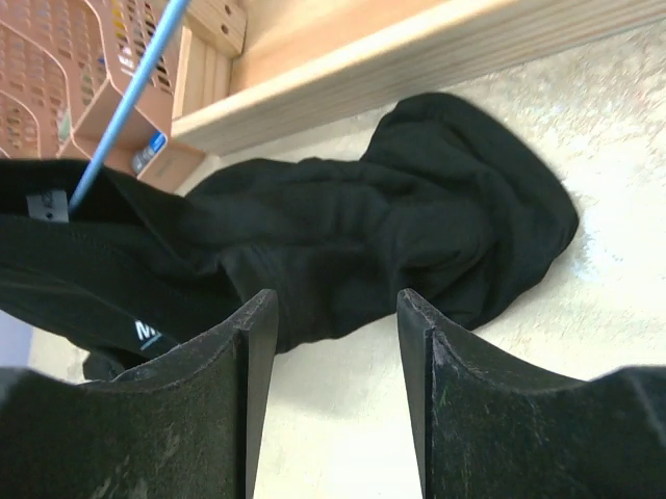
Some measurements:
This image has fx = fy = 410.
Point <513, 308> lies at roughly 220 mm from the camera.
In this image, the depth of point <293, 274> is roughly 185 mm.
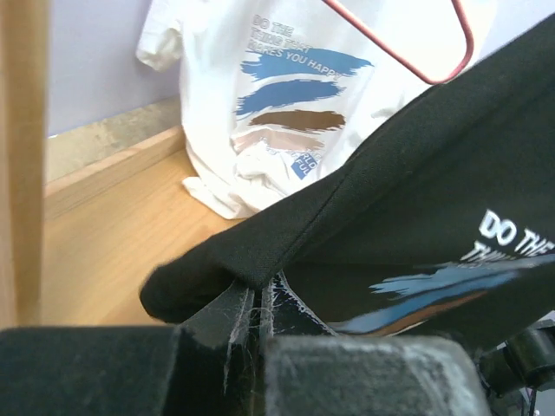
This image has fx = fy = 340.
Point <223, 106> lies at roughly 555 mm from the camera.
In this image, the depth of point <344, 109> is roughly 551 mm.
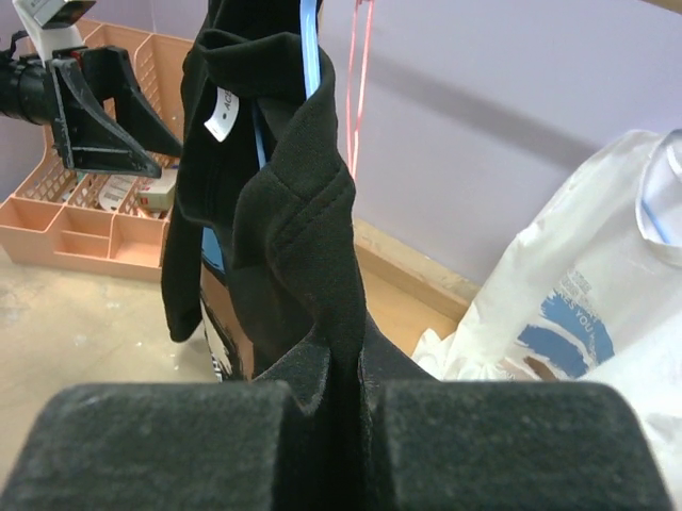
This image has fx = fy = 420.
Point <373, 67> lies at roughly 705 mm from the camera.
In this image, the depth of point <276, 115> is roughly 151 mm.
